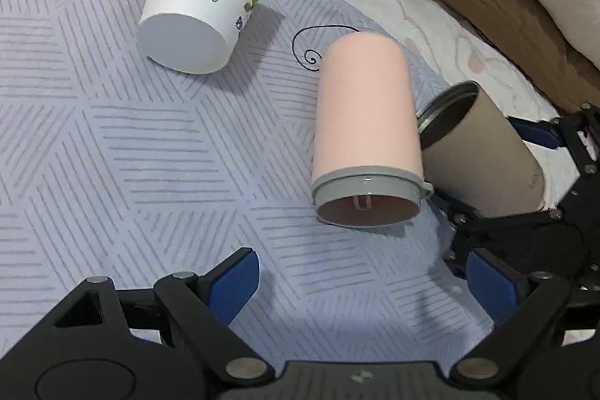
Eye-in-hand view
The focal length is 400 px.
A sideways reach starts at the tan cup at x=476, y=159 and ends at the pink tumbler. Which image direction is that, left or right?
Left
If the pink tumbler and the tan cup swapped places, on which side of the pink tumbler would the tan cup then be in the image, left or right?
Left
